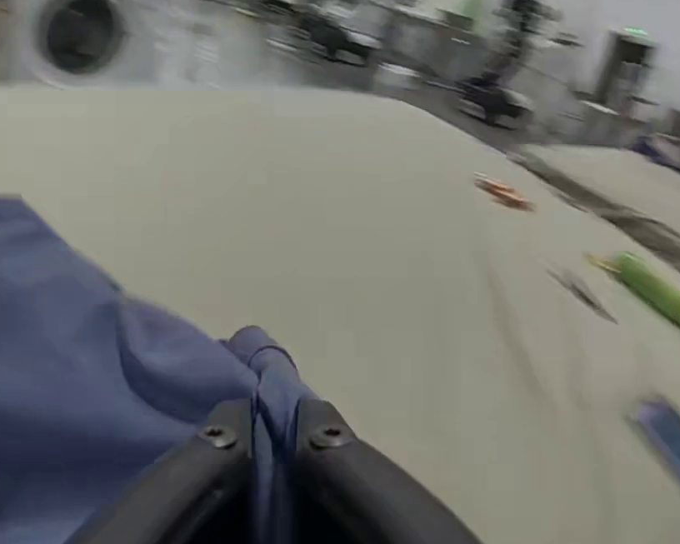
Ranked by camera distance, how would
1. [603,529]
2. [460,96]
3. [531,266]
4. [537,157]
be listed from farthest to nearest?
[460,96] → [537,157] → [531,266] → [603,529]

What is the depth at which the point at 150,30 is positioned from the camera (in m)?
1.677

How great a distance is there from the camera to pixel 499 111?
4.008 metres

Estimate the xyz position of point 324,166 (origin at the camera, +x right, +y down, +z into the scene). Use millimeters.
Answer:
(-23, -163, 718)

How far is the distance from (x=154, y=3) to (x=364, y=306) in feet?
5.859

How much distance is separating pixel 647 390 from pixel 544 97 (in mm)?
4761

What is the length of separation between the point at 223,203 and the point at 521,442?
40.5 cm

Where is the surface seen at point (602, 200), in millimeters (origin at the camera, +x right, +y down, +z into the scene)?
(904, -213, 1467)

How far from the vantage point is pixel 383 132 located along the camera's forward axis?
3.131ft

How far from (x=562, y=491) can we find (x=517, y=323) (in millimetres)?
208

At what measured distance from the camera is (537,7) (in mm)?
3675

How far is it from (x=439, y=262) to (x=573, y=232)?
1.226ft

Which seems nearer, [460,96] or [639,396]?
[639,396]

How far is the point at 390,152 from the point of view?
85.7 centimetres

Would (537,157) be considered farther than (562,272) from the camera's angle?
Yes

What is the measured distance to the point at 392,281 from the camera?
0.506 metres

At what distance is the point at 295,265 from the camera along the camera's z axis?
1.582 feet

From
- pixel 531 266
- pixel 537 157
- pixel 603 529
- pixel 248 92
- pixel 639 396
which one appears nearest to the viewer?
pixel 603 529

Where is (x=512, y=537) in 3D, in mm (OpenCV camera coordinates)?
(124, 188, 290)

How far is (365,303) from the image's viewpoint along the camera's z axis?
0.464 metres

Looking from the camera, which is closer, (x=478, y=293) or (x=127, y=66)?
(x=478, y=293)

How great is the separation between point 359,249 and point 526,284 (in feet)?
0.730

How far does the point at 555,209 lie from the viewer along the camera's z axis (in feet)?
2.826
